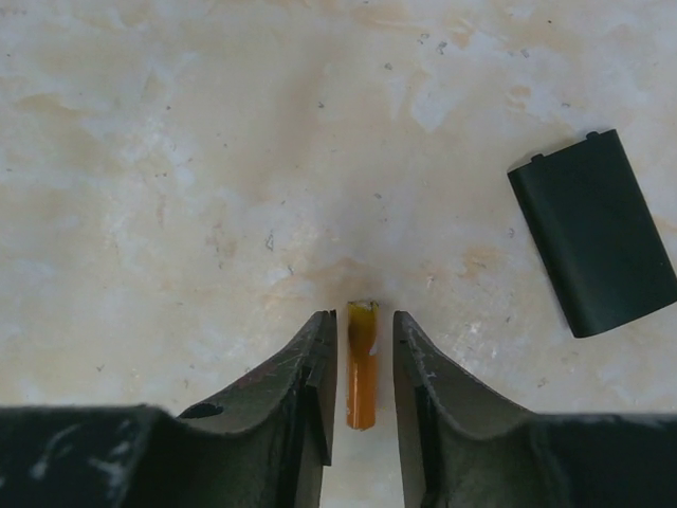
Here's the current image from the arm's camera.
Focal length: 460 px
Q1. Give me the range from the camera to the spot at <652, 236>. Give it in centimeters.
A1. approx. 14.4 centimeters

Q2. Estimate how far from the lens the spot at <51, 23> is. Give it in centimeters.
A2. approx. 15.9 centimeters

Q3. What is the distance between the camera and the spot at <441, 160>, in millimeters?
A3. approx. 154 millimeters

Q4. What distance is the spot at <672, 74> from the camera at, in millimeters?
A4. approx. 147 millimeters

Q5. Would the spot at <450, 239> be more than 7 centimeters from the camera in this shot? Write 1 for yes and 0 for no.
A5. 1

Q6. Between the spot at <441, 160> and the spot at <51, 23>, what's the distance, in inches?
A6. approx. 5.4 inches

